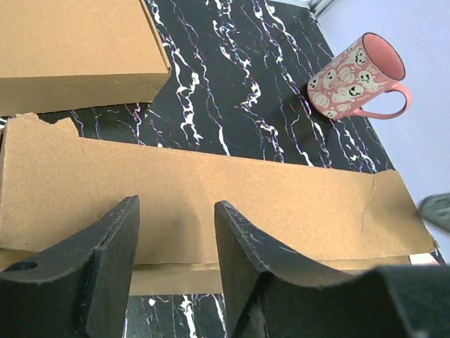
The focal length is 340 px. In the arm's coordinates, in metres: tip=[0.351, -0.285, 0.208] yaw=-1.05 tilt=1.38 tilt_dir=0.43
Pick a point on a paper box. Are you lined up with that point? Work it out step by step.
Paper box: pixel (6, 35)
Where the gripper would land if lowered straight down: (162, 217)
Error right in the picture ≈ -0.110 m
Error up in the picture ≈ 0.194 m
Picture right, in the arm's axes = (cos(yaw), sin(yaw)) = (cos(-1.05), sin(-1.05)) = (0.498, -0.867)
Picture up, in the arm's axes = (-sin(yaw), cos(yaw)) = (0.867, 0.498)
Move = error right · picture right + error up · picture up = -0.110 · (0.498, -0.867) + 0.194 · (0.867, 0.498) = (0.113, 0.192) m
New position = tip + move = (0.351, -0.285) + (0.113, 0.192) = (0.464, -0.093) m
Distance to move = √(0.113² + 0.192²) = 0.223 m
Lined up (within 0.02 m)? 0.223 ≥ 0.02, so no
